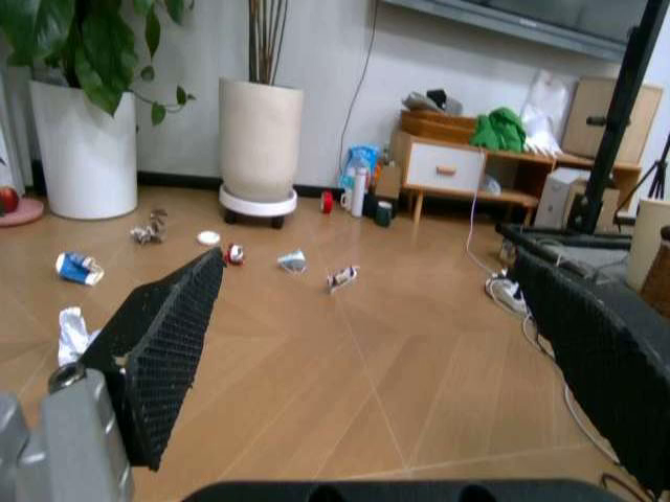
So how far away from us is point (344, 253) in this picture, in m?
1.54

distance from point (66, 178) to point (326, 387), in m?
1.29

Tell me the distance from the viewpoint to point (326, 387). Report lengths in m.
0.86

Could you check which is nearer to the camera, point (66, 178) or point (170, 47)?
point (66, 178)

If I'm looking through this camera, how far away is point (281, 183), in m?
1.60

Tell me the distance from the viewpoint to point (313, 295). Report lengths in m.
1.22

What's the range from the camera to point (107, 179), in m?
1.44

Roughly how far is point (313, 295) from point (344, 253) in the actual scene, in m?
0.36

